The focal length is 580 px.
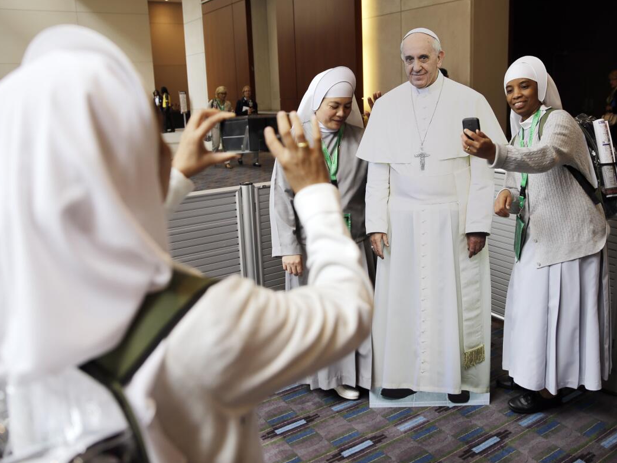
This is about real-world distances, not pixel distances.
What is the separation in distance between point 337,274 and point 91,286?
0.42 metres

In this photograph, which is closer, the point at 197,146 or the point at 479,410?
the point at 197,146

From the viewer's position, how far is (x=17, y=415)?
0.77 meters

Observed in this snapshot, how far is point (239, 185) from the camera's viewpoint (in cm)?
375

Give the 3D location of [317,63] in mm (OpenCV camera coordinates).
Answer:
(195, -3613, 12433)

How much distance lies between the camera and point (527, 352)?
10.0ft

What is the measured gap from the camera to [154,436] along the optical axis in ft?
2.48

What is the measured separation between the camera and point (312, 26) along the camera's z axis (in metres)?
12.3

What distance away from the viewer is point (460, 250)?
312 cm

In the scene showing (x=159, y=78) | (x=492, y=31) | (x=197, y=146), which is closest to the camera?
(x=197, y=146)

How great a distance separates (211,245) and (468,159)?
5.33 ft

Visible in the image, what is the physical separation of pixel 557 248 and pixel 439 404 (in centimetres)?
109

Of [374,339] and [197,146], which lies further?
[374,339]

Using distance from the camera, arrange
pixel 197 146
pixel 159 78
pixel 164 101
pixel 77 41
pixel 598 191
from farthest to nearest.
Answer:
1. pixel 159 78
2. pixel 164 101
3. pixel 598 191
4. pixel 197 146
5. pixel 77 41

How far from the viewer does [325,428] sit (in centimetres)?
308

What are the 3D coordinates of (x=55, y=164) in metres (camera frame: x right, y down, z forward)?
(-0.29, -0.08, 0.66)

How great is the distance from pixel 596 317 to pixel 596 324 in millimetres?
34

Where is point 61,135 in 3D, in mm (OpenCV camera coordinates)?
(-288, -112, 665)

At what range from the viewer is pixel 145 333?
0.74m

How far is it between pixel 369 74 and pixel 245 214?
308 inches

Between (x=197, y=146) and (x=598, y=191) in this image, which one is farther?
(x=598, y=191)

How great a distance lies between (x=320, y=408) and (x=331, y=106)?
1.70 m

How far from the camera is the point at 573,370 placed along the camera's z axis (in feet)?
9.99
